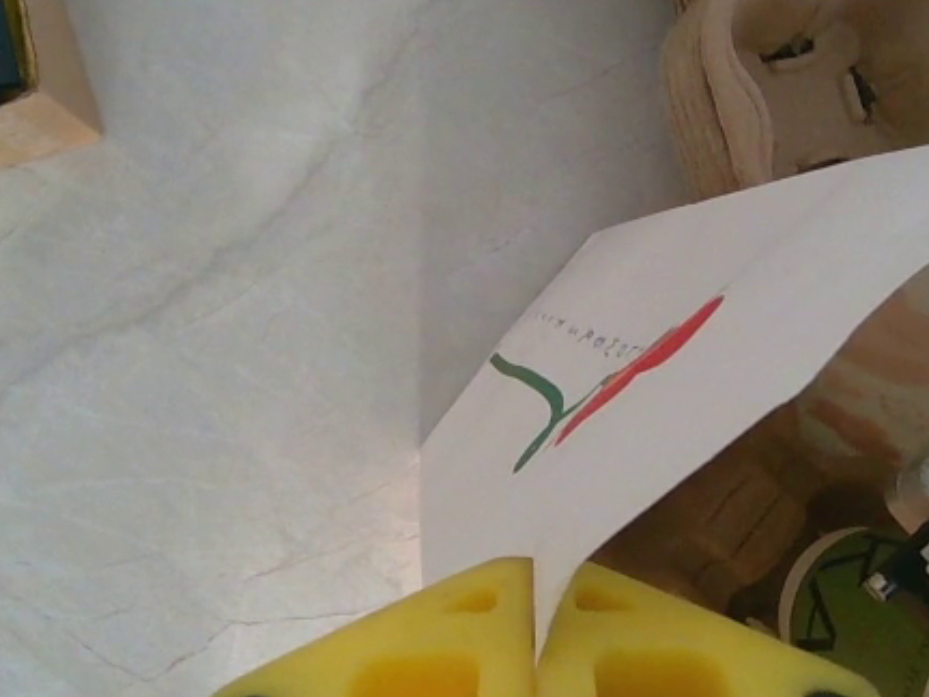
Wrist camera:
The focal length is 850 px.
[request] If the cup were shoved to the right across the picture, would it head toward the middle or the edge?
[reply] the edge
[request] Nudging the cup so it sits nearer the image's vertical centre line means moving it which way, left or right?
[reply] left
